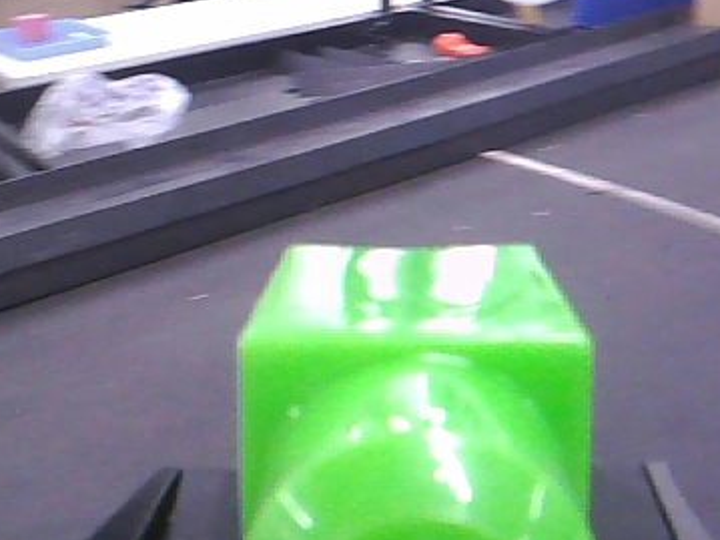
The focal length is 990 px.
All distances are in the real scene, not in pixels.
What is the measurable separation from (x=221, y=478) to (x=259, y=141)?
3.901ft

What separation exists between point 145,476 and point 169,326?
0.234 m

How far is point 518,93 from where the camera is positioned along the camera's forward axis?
4.268 feet

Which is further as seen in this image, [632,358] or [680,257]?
[680,257]

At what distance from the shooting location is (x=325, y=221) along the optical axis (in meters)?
1.173

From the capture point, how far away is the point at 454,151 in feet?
4.187

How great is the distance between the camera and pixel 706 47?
153.4 cm

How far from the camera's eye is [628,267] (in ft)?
3.158

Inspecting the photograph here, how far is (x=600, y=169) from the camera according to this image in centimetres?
122.7

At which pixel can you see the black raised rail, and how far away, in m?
(277, 193), 1.139 m

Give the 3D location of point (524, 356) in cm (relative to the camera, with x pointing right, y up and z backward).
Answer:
(1.7, -0.9, -10.4)

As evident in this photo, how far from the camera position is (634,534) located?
0.350ft

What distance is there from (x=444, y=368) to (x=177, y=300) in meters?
0.915

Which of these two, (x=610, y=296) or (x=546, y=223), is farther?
(x=546, y=223)

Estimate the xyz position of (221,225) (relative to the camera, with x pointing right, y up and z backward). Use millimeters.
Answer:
(-154, 49, -1109)

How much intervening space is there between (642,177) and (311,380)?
1.144 m

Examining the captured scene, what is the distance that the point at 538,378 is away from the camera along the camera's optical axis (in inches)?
4.07

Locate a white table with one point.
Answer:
(197, 21)

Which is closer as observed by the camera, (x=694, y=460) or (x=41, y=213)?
(x=694, y=460)
